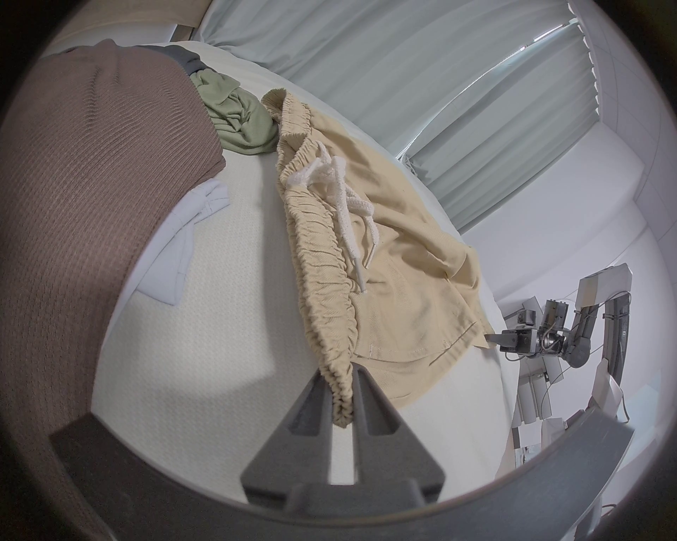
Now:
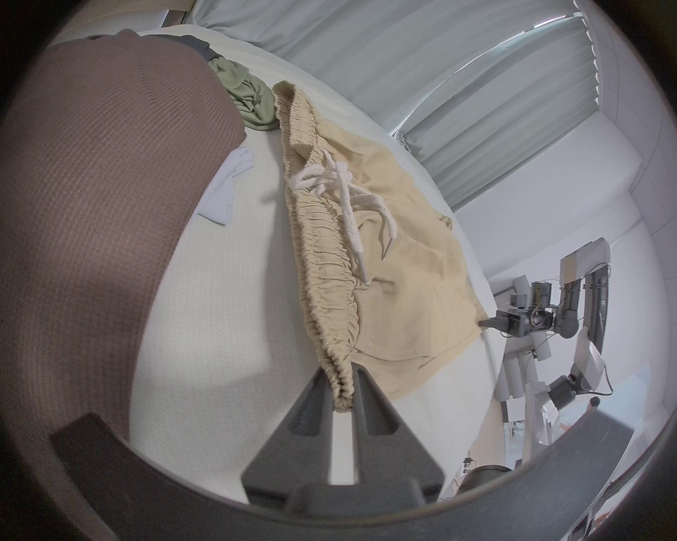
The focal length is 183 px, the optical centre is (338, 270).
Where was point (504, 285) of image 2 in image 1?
[514, 308]
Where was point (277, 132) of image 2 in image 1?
[271, 154]
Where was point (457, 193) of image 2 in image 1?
[463, 215]
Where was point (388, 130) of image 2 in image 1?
[394, 154]
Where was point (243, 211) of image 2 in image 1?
[204, 278]
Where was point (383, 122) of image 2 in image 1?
[388, 145]
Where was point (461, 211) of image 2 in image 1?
[468, 234]
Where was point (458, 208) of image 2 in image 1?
[464, 231]
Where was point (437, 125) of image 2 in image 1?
[443, 148]
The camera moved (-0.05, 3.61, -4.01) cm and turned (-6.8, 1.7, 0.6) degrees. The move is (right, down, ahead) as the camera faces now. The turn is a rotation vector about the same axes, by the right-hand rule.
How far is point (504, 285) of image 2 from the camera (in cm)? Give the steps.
In image 1: (514, 308)
Lens distortion: too large to triangulate
Estimated depth ≈ 180.9 cm
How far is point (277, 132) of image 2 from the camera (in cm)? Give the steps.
In image 1: (271, 154)
Lens distortion: too large to triangulate
Estimated depth ≈ 18.4 cm
